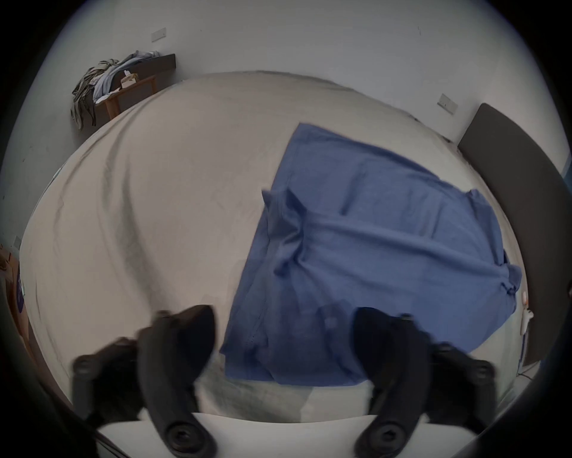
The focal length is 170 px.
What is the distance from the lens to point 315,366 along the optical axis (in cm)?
10.6

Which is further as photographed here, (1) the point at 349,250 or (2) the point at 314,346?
(1) the point at 349,250

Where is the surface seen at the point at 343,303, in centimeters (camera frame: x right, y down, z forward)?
(5.0, 6.4, 13.5)

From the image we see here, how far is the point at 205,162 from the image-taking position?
207mm

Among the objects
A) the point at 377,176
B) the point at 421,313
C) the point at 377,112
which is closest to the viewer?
the point at 421,313

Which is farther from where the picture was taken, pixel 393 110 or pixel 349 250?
pixel 393 110

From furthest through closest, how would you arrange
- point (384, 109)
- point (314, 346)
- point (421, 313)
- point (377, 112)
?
point (384, 109) > point (377, 112) > point (421, 313) > point (314, 346)

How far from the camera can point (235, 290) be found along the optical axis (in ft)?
0.417

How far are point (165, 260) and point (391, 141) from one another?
51.0cm

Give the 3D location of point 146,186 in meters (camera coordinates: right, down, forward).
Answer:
(-0.189, -0.058, 0.173)

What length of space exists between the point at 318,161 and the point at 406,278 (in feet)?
0.633

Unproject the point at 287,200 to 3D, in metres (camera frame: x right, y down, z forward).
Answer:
(0.001, -0.030, 0.174)

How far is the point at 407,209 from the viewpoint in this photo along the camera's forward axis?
0.207 metres

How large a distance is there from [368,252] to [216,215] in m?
0.160

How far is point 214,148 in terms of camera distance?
0.226 m

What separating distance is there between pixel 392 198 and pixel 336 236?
12.6cm

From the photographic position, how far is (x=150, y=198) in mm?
164

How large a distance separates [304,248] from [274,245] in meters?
0.028

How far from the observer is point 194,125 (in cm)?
27.2

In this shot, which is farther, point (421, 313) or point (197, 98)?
point (197, 98)

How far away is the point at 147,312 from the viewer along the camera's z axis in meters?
0.102

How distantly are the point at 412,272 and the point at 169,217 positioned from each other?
0.895ft

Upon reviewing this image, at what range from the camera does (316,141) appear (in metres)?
0.268
